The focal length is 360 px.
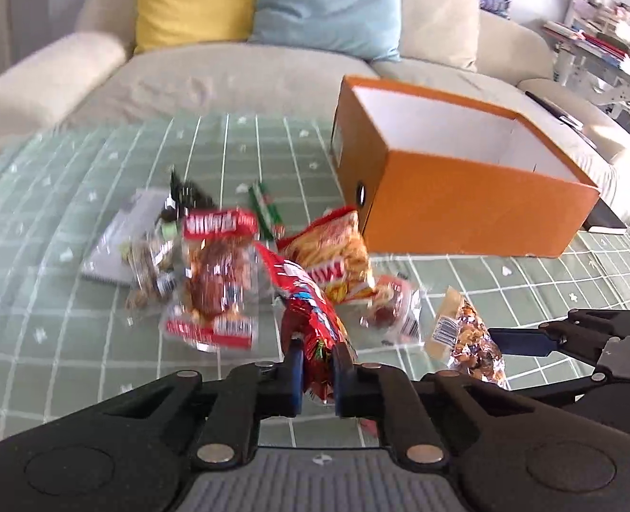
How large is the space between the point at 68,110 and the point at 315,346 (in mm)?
765

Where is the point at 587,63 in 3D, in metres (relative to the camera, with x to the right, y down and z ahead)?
(1.321, -0.957, 1.154)

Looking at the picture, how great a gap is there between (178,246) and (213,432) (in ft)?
0.811

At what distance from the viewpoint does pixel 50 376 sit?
0.209 metres

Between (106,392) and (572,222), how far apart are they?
506 mm

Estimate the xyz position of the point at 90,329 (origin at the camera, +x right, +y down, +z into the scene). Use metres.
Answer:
(-0.186, 0.059, 0.247)

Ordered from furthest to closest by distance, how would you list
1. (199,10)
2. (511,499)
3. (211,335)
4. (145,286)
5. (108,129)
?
(199,10), (108,129), (145,286), (211,335), (511,499)

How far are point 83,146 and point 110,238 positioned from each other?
0.257 m

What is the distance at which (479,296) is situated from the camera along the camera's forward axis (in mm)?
329

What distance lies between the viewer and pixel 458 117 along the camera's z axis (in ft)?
1.503

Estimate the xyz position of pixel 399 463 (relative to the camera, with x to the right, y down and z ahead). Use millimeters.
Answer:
(15, 38, 56)

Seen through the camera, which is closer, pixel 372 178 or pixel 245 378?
pixel 245 378

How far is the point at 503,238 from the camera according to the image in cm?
35.6

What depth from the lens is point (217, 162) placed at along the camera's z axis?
43.7 cm

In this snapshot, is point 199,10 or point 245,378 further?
point 199,10

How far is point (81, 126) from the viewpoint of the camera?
51.3 cm

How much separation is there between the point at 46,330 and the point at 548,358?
463 mm

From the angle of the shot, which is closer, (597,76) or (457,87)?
(457,87)

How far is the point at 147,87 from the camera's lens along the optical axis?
0.599 meters

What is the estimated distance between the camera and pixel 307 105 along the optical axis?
0.609 metres

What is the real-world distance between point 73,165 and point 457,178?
486 mm

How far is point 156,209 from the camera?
1.127 ft

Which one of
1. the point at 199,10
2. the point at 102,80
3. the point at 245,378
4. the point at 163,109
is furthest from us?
the point at 199,10
